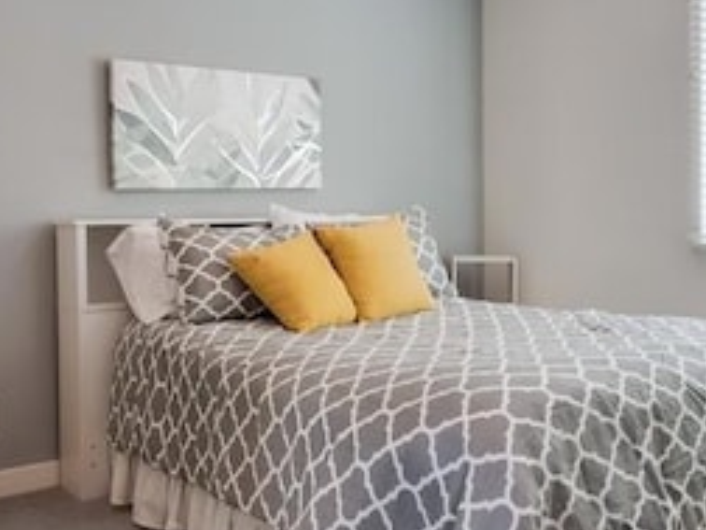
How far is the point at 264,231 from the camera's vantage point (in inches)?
128

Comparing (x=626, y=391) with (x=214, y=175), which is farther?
(x=214, y=175)

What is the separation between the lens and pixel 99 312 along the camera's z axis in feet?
10.6

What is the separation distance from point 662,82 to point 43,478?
3056 millimetres

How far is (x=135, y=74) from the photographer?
342cm

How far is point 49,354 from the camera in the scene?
334 cm

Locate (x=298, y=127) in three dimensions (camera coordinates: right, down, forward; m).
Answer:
(-0.25, -0.64, 3.92)

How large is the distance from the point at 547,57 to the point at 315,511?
2.95 meters

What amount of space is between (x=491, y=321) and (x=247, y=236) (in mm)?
957

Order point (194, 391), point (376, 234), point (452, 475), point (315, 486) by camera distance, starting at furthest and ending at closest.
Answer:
1. point (376, 234)
2. point (194, 391)
3. point (315, 486)
4. point (452, 475)

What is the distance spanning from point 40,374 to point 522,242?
2.45 m

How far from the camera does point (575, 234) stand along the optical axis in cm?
421

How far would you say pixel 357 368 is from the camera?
220 centimetres

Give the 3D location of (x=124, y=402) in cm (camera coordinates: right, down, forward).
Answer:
(-81, 48, 310)

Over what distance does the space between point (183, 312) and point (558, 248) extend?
209 centimetres

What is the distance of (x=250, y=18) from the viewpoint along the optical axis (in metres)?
3.77

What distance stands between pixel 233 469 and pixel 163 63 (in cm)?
182

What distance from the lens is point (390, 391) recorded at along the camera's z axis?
2011mm

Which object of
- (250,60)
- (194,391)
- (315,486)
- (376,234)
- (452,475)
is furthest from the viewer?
(250,60)

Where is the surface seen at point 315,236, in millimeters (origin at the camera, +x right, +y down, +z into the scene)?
(-136, -108, 3142)

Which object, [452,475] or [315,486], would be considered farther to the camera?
[315,486]

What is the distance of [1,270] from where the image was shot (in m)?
3.21

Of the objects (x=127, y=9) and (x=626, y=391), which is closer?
(x=626, y=391)
